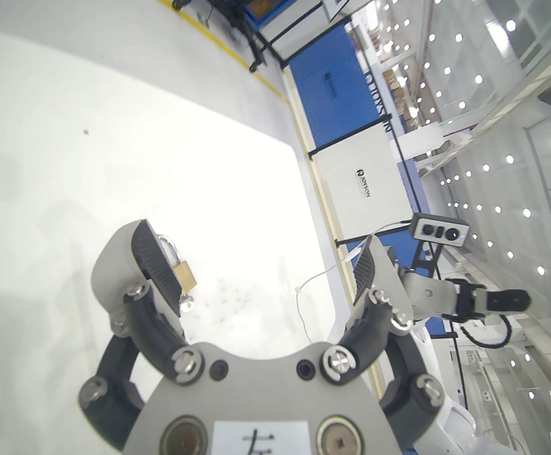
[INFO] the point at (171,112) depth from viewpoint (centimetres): 29.4
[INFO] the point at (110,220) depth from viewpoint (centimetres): 20.1
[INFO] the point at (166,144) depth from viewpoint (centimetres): 27.7
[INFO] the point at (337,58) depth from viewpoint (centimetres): 280.4
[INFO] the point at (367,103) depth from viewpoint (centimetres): 274.9
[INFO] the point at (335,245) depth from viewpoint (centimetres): 332.2
